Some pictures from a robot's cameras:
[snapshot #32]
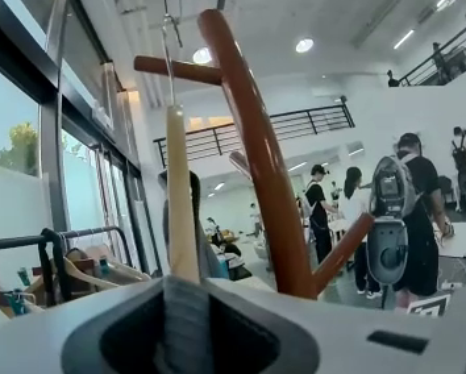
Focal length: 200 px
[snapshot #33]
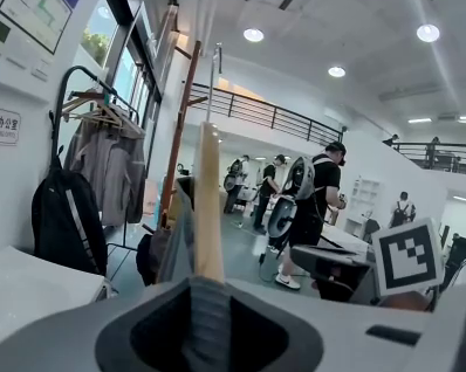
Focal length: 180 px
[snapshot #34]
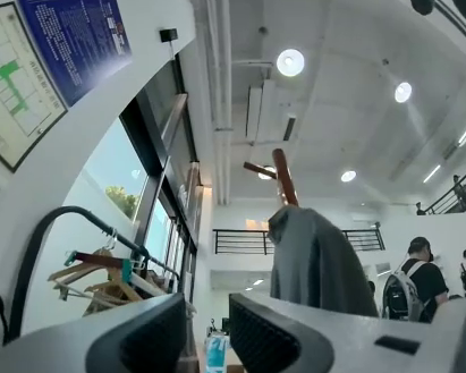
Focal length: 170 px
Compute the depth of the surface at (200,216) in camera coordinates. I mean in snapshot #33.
Around 4.0in
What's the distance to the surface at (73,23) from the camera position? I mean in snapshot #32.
Around 59.8in
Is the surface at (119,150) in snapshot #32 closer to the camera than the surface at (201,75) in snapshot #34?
Yes
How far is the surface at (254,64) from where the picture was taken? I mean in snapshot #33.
Around 211.6in
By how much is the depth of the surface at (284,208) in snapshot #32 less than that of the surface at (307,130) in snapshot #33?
232.9in
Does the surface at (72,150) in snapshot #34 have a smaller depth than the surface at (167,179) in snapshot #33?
Yes
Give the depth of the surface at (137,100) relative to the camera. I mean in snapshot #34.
Around 42.4in
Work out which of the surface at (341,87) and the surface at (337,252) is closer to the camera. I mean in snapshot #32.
The surface at (337,252)
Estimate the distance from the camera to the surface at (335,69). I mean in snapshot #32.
Around 215.0in
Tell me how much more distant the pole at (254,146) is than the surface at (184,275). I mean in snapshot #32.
Around 3.0in
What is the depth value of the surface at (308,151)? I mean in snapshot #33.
Around 242.6in
